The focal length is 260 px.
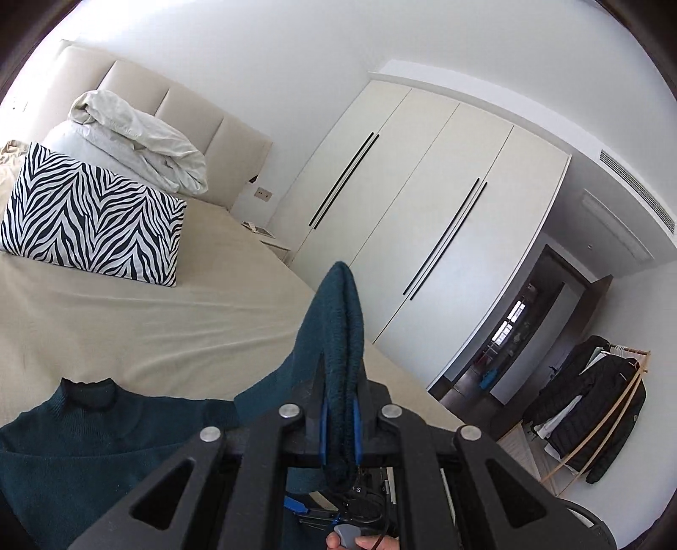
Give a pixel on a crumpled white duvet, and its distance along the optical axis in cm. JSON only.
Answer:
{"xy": [140, 140], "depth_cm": 50.4}

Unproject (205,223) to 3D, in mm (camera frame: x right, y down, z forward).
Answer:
(-708, -359, 1204)

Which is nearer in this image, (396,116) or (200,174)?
(200,174)

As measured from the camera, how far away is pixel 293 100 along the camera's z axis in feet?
5.587

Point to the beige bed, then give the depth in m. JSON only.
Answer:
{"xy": [127, 322], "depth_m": 0.405}

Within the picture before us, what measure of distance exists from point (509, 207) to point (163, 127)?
1940 millimetres

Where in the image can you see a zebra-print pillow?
(93,216)

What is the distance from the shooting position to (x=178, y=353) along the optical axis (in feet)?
1.448

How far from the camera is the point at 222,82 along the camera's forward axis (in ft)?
3.931

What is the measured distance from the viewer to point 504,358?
12.360 feet

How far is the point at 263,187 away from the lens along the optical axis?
7.063 ft

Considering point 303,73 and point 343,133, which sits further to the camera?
point 343,133

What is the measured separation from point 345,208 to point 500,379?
3.740m

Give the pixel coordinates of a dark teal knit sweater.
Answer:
(76, 440)

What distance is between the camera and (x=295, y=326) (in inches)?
34.00

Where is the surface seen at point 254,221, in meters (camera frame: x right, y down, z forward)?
(-0.812, -0.668, 2.328)

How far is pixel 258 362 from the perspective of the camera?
0.579 m

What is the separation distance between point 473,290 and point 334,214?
1.252m

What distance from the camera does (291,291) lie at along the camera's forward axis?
1.133m

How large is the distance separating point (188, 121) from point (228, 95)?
0.399m

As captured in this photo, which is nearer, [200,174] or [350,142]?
[200,174]
